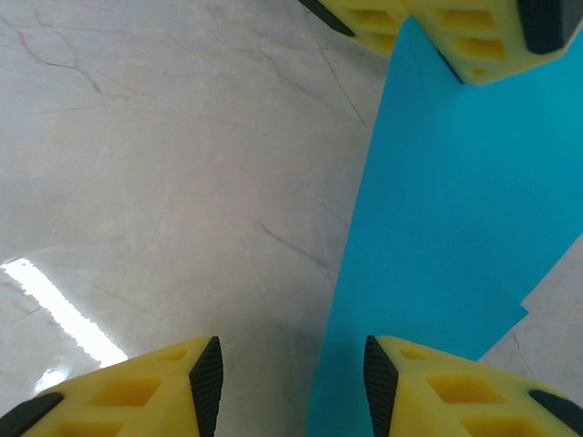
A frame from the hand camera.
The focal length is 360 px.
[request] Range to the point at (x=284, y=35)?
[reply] Somewhere near 12.4 cm.
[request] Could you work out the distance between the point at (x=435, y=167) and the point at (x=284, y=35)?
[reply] Roughly 6.9 cm in a straight line.
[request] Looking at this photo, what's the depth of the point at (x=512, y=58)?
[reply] Depth: 6.8 cm.
